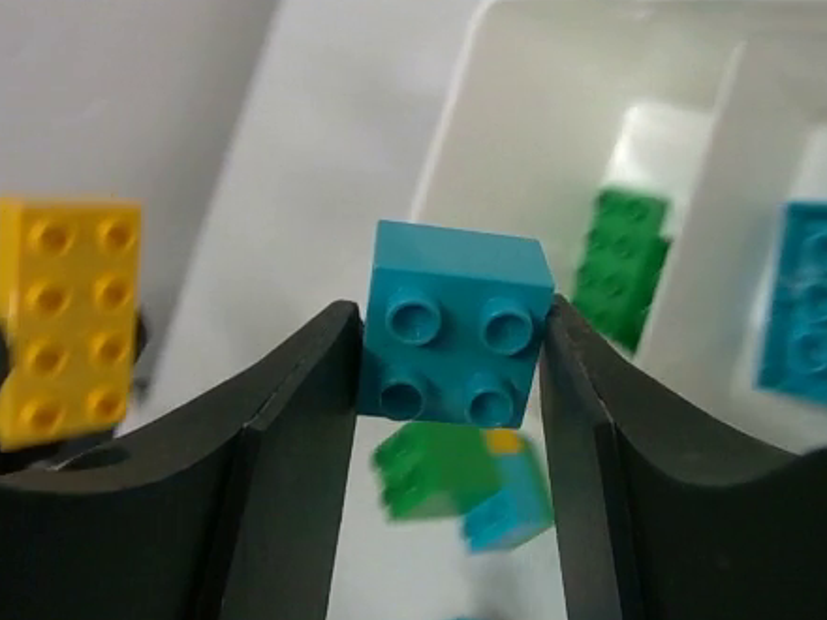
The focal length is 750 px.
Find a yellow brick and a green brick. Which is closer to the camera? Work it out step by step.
Yellow brick: pixel (64, 254), depth ≈ 18.8 cm
Green brick: pixel (436, 466), depth ≈ 29.3 cm
Compare the depths: 18.8 < 29.3
Closer to the camera: yellow brick
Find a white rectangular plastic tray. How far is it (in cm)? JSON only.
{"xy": [741, 94], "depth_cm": 23.3}
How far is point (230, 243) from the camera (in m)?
0.607
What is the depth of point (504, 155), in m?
0.302
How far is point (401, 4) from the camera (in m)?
0.497
